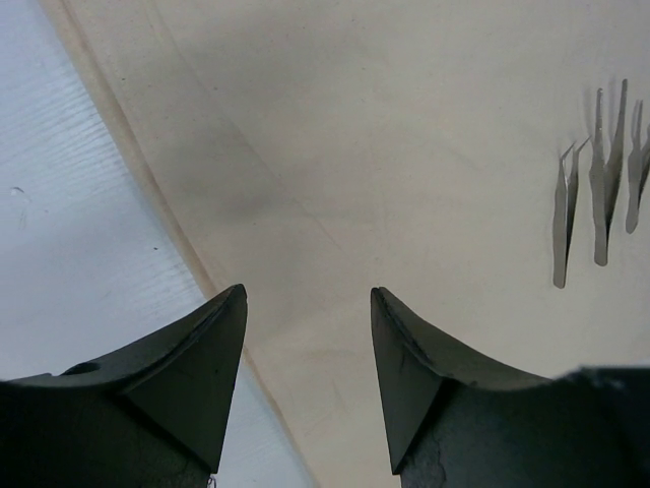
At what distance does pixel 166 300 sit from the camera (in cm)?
23.4

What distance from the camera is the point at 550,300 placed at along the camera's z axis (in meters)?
0.317

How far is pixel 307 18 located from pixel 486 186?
0.500 feet

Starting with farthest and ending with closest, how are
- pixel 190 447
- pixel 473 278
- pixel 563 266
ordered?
pixel 563 266 → pixel 473 278 → pixel 190 447

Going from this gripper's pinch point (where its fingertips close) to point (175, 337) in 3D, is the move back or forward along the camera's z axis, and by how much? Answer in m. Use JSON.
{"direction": "back", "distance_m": 0.056}

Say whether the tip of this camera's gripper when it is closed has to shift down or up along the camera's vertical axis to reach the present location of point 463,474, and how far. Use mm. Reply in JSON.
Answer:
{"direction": "down", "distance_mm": 18}

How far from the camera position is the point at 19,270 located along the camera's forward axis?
20.8 centimetres

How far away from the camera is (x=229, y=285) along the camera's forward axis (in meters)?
0.239

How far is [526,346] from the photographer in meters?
0.327

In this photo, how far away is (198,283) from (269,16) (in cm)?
14.8

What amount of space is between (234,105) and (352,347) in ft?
0.570

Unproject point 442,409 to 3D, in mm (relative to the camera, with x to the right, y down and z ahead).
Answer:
(19, 25, 62)

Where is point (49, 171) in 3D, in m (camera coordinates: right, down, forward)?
(-0.136, -0.038, 0.196)

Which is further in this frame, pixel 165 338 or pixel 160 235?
pixel 160 235

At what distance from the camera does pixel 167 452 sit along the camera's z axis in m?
0.076

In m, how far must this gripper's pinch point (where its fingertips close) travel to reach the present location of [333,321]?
0.123

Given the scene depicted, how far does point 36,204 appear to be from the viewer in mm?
200

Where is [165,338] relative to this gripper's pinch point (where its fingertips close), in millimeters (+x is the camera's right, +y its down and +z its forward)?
(-32, 4, -56)

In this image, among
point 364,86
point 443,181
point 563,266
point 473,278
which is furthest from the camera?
point 563,266

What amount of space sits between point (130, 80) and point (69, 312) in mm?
130

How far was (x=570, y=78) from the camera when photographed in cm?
25.3

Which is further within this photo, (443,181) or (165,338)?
(443,181)

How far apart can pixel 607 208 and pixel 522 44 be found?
147mm

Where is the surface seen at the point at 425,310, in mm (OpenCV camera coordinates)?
(73, 44, 285)

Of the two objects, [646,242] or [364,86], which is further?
[646,242]

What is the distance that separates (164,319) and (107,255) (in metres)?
0.049

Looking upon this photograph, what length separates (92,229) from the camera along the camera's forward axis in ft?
0.691
